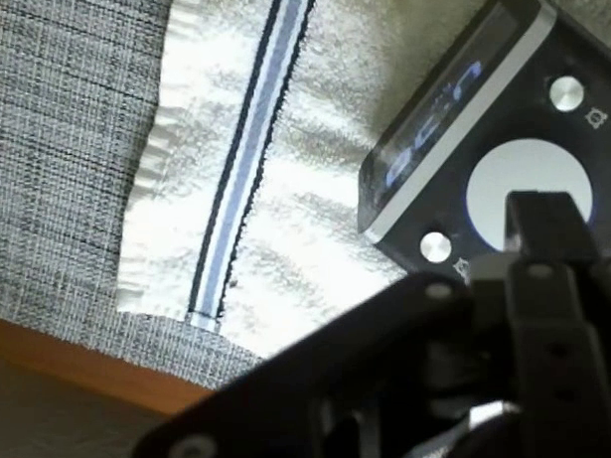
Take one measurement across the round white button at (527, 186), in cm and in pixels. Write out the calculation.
Physical size ≈ 3.8 cm
Endpoints: (467, 209), (582, 167)
Apparent size = √((582 - 467)² + (209 - 167)²) = 122 px
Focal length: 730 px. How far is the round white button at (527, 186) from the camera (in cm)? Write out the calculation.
Distance from the camera = focal length · physical size / apparent size = 730 · 3.8 / 122 = 22.7 cm
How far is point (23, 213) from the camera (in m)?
0.334
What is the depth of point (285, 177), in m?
0.308
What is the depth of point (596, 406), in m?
0.087
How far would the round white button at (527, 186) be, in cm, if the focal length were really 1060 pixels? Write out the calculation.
Distance from the camera = focal length · physical size / apparent size = 1060 · 3.8 / 122 = 33.0 cm
